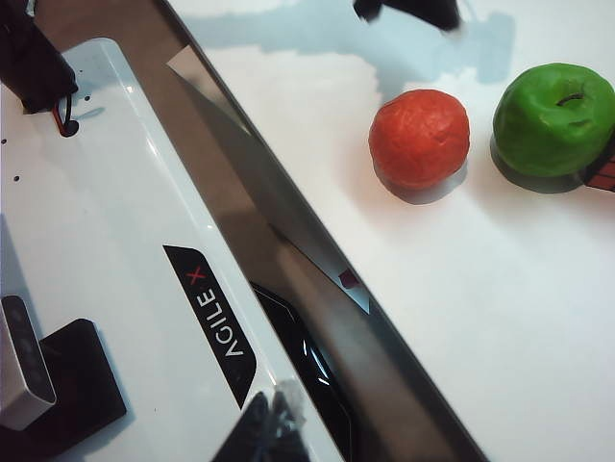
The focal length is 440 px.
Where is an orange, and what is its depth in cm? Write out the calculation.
Position in the image: (420, 138)
Edge pixels: (419, 89), (419, 189)
Apparent size = 189 - 89 = 100 px
Actual size ≈ 7.0 cm
Distance = focal length · actual size / apparent size = 440 · 7.0 / 100 = 30.8 cm
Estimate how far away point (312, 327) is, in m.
1.119
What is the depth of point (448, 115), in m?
0.297
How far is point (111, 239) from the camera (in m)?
0.384
